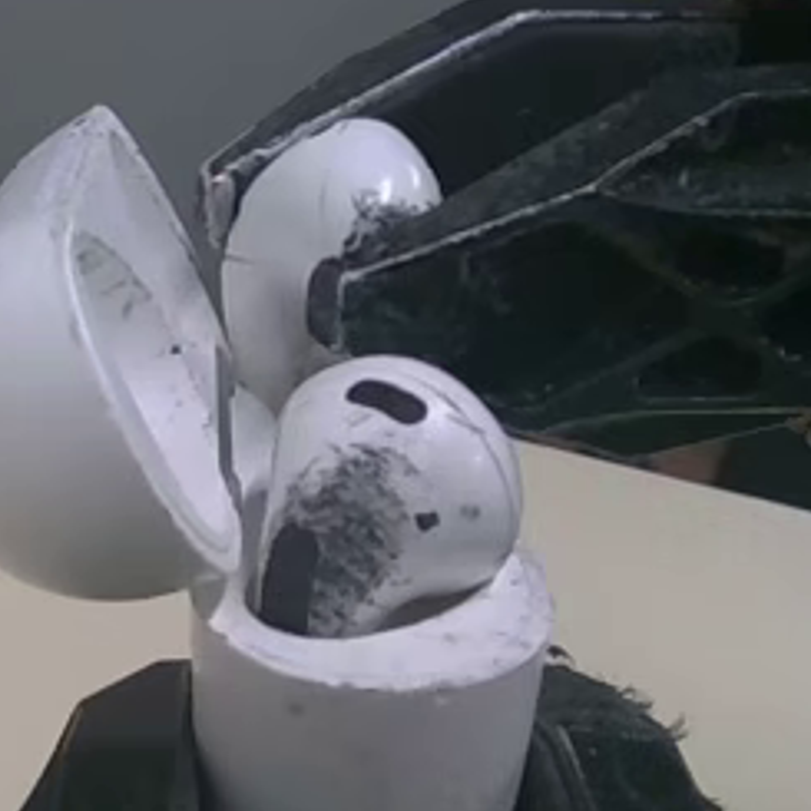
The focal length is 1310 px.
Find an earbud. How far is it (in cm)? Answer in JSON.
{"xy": [395, 508], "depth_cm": 6.8}
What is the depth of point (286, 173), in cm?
8.7
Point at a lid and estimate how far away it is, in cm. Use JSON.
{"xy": [71, 369], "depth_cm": 6.4}
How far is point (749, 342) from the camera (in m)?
0.095
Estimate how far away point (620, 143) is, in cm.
8.8
